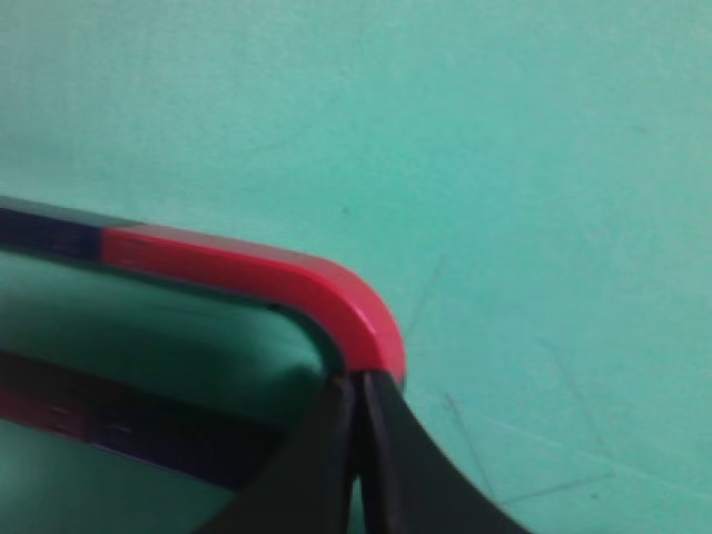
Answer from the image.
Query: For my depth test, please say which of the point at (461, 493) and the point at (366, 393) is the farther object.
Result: The point at (366, 393).
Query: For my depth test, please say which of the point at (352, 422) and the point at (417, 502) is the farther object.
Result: The point at (352, 422).
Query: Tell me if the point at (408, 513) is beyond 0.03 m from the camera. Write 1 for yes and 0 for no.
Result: 1
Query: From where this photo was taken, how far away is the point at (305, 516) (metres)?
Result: 0.065 m.
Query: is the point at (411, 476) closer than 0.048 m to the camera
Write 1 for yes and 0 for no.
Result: 0
